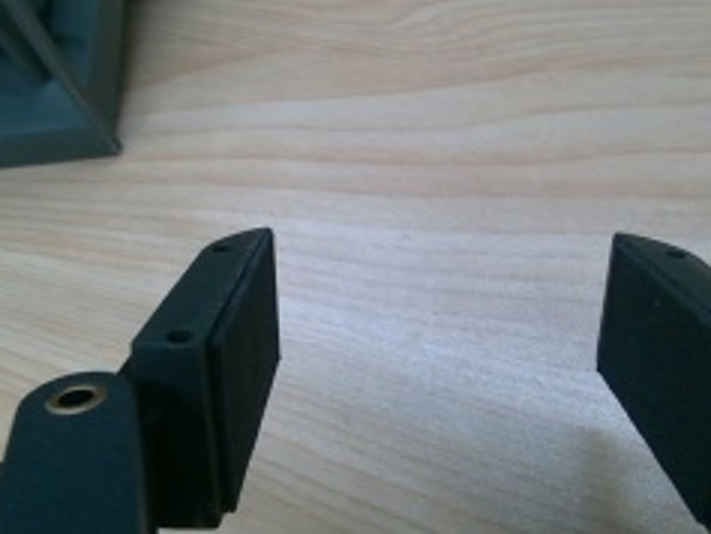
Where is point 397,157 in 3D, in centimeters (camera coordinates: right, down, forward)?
(1.1, -2.9, 17.0)

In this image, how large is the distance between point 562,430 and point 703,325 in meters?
0.057

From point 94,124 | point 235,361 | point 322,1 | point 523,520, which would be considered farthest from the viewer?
point 322,1

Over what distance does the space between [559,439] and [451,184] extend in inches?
2.65

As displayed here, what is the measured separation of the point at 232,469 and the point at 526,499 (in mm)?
65

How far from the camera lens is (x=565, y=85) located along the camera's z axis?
17.3 cm

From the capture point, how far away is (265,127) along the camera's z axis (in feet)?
0.614

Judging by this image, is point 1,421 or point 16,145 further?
point 16,145

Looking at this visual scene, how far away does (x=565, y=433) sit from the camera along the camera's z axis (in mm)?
125

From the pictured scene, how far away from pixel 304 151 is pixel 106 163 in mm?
61

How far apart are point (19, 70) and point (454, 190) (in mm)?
133

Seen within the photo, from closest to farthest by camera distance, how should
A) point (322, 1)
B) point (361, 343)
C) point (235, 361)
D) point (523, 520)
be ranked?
point (235, 361) < point (523, 520) < point (361, 343) < point (322, 1)

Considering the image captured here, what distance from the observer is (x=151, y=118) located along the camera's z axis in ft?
0.657

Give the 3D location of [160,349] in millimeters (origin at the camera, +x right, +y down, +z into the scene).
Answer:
(-21, 9, 72)

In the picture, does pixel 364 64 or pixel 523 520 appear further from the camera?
pixel 364 64

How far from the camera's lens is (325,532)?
12.6 centimetres

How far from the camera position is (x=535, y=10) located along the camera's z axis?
0.191 meters

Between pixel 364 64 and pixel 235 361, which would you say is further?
pixel 364 64

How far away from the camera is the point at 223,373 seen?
0.075 meters

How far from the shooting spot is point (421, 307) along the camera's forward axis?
0.482 feet

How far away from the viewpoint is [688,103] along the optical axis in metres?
0.161

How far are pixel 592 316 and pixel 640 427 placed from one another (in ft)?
0.160

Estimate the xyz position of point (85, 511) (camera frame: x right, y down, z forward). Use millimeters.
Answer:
(-22, 20, 54)
